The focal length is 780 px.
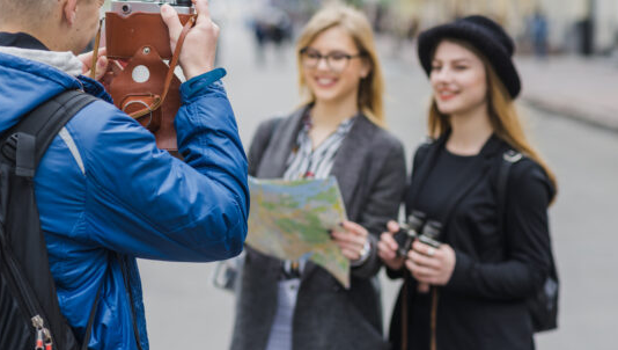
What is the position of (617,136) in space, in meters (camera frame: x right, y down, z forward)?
(5.27, -0.66, 13.27)

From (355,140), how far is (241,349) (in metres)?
0.86

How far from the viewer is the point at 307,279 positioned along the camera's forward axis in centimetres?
274

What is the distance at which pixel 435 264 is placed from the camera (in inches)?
95.8

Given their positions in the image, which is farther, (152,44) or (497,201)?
(497,201)

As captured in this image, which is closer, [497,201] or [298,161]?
[497,201]

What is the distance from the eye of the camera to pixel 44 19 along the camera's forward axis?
152 cm

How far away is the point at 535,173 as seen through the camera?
7.99ft

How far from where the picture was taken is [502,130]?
2621 millimetres

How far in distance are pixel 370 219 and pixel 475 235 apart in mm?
397

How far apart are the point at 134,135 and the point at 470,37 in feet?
4.67

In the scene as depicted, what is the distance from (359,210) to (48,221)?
1.50 meters

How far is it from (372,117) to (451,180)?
52 cm

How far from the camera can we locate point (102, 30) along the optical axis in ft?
6.02

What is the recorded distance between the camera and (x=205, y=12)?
1692mm

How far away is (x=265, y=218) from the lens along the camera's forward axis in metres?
2.62

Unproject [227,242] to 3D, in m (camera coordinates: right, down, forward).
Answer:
(-0.16, 0.14, 1.57)

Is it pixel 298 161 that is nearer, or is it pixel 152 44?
pixel 152 44

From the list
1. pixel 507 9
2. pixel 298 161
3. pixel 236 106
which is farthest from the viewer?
pixel 507 9

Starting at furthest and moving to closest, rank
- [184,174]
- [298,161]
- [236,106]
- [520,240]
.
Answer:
[236,106], [298,161], [520,240], [184,174]

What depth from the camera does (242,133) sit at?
1230cm

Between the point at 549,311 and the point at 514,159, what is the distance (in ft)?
1.70

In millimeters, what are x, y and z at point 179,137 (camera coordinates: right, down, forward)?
(-267, -78, 1611)
